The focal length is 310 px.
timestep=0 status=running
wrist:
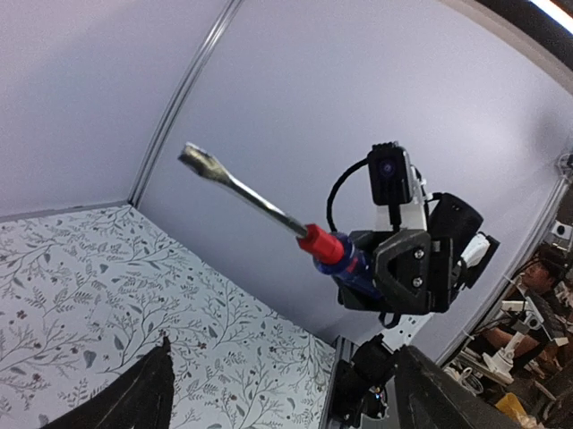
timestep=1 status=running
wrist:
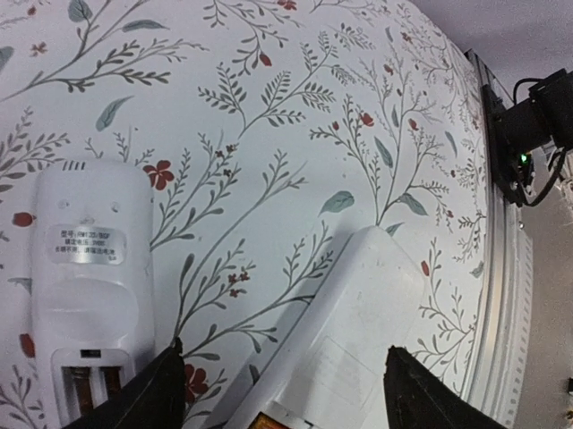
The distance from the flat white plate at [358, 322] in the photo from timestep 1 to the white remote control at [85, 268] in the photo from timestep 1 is 110 mm.
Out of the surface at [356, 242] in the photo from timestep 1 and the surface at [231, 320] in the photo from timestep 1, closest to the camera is the surface at [231, 320] in the photo from timestep 1.
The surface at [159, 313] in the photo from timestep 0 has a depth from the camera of 514 mm.
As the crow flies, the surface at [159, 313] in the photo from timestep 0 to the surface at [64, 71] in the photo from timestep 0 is 503 mm.
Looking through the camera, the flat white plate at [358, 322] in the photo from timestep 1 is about 127 mm away.
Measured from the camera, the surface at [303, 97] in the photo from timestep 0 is 734 mm away.
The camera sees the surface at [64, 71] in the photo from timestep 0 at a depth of 441 mm.
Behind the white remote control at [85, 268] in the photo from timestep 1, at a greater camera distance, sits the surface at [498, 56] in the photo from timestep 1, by 339 mm.
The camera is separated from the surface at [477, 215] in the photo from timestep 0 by 275 mm.
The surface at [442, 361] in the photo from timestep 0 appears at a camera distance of 690 mm.
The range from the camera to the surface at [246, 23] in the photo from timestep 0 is 750 mm.
